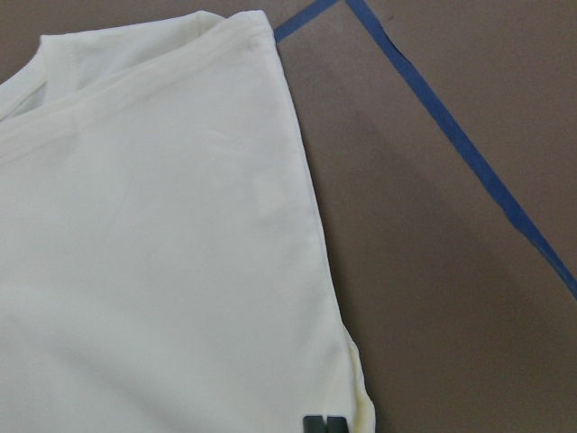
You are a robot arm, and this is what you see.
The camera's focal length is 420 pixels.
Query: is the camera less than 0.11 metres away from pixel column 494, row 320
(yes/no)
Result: no
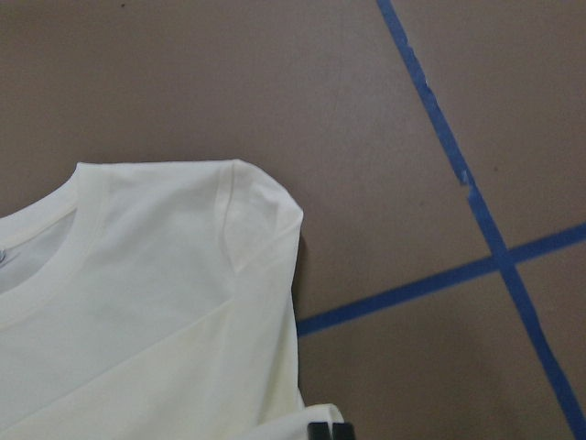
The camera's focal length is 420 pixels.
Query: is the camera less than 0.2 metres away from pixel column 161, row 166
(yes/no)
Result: no
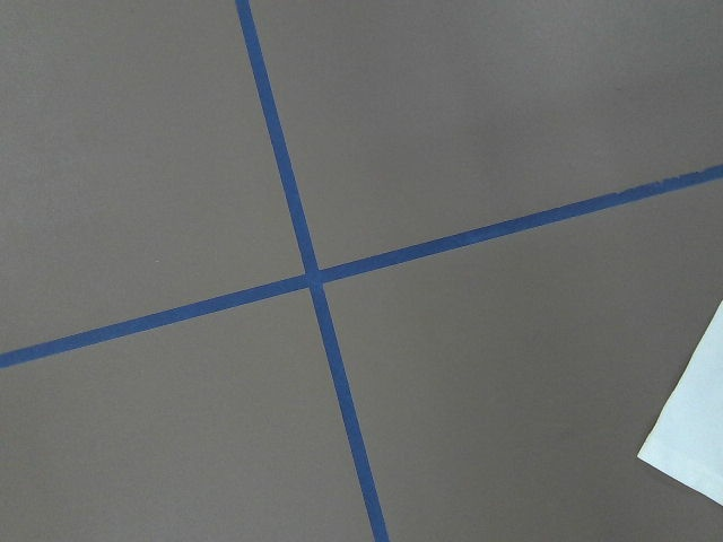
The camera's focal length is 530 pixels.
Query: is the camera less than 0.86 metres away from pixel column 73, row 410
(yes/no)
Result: yes
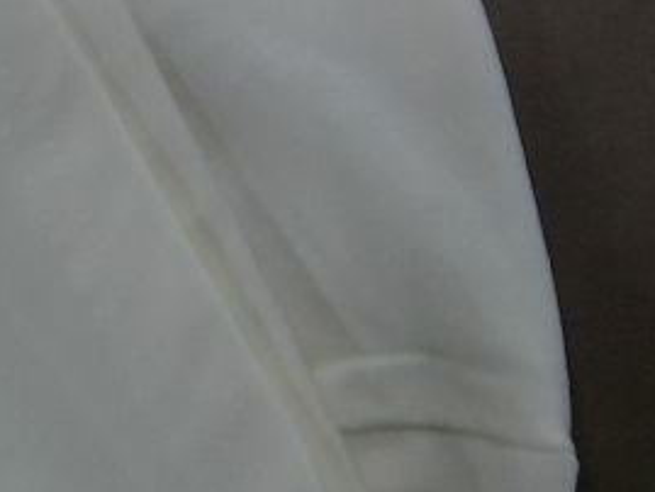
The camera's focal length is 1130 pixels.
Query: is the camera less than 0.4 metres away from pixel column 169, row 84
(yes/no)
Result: yes
